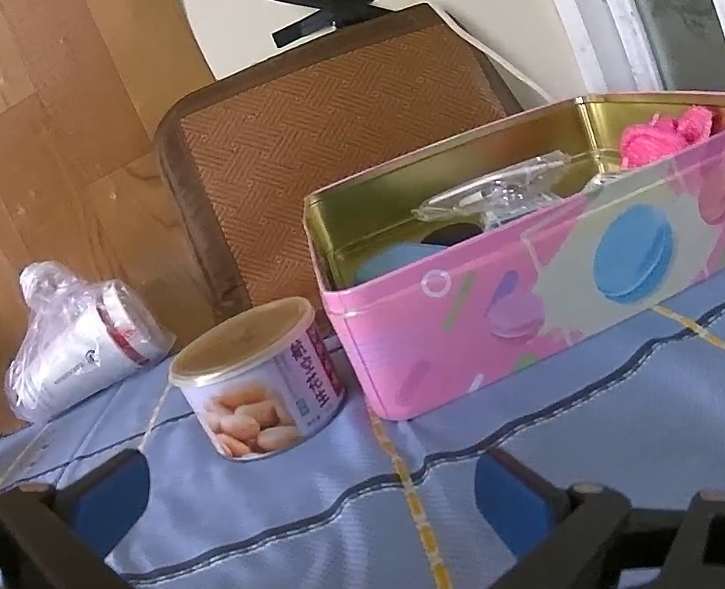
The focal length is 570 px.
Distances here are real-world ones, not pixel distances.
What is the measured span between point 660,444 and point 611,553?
0.131 metres

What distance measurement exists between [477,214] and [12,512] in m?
0.372

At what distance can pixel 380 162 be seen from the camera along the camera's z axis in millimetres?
566

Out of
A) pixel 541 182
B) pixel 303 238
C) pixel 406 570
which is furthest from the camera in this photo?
pixel 303 238

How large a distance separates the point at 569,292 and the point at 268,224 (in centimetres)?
35.5

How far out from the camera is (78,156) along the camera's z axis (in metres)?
0.544

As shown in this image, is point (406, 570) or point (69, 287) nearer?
point (406, 570)

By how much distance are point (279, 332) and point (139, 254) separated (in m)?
0.361

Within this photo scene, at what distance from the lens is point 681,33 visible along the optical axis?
1.672 ft

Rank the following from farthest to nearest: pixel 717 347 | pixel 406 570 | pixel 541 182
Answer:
pixel 541 182 > pixel 717 347 > pixel 406 570

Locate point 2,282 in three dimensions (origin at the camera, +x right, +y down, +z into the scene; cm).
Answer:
(-40.0, -1.7, 55.5)

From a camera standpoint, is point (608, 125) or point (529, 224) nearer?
point (529, 224)

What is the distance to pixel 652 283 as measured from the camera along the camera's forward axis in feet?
0.858

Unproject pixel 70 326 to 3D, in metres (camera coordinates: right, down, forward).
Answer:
(-0.274, 0.029, 0.493)

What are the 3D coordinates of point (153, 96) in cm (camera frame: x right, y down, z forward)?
(-21.3, -20.8, 54.7)

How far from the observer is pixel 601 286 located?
0.259 meters

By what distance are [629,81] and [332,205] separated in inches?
15.81

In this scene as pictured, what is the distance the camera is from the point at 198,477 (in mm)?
287

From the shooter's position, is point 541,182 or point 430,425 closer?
point 430,425

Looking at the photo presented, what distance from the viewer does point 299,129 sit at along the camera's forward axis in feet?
1.803

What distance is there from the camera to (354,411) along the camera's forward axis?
292mm

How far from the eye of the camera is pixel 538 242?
24.9cm

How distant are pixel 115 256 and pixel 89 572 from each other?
1.877 ft
